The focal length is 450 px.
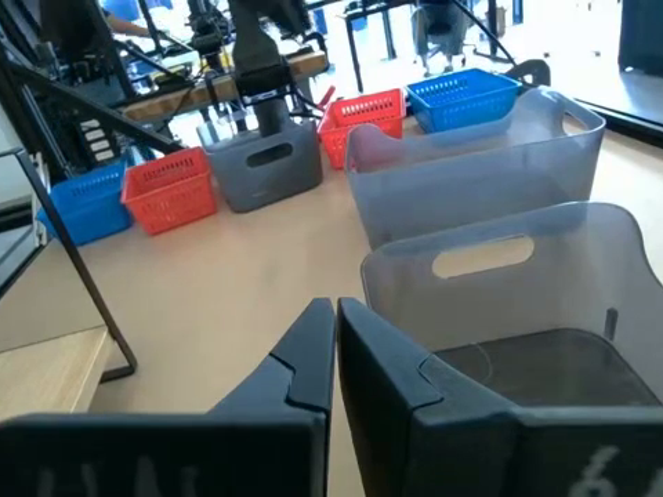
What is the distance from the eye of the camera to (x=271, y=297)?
0.384m

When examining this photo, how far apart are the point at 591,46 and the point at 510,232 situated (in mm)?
4173

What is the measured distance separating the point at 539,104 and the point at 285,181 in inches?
11.56

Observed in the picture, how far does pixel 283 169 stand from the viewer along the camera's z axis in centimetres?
55.4

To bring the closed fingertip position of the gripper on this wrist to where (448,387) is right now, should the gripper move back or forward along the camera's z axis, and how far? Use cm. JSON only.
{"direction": "back", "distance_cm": 4.4}

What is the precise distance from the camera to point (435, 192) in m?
0.370

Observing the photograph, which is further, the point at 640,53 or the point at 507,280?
the point at 640,53

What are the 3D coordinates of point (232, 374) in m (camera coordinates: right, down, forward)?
(-0.070, 0.089, 0.311)

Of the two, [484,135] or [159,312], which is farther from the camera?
[484,135]

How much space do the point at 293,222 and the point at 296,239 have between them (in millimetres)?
39

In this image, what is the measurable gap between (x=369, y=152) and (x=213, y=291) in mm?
211

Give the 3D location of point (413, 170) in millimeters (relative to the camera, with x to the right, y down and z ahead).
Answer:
(65, -62, 360)

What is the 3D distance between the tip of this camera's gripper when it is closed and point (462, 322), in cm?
18.9

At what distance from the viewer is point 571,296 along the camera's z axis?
0.885 feet

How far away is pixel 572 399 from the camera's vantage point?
9.62 inches

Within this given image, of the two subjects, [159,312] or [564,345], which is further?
[159,312]

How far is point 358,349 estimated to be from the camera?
85mm

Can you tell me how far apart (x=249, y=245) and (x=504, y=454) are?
0.454 metres

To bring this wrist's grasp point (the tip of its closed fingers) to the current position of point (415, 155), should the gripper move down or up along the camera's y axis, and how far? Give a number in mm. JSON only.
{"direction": "up", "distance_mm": 117}

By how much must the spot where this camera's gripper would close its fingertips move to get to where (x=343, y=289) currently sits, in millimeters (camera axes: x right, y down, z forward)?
(6, 16, 267)

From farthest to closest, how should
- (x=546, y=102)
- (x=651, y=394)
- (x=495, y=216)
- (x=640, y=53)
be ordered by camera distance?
(x=640, y=53) > (x=546, y=102) > (x=495, y=216) > (x=651, y=394)

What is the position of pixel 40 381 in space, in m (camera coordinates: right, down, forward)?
(-0.191, 0.088, 0.281)

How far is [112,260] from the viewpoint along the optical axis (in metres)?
0.523

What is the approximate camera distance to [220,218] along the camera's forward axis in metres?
0.559

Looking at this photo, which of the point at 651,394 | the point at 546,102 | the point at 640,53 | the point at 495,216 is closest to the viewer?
the point at 651,394

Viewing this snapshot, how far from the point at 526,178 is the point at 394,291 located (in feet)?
0.568

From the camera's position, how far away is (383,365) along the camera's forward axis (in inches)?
2.84
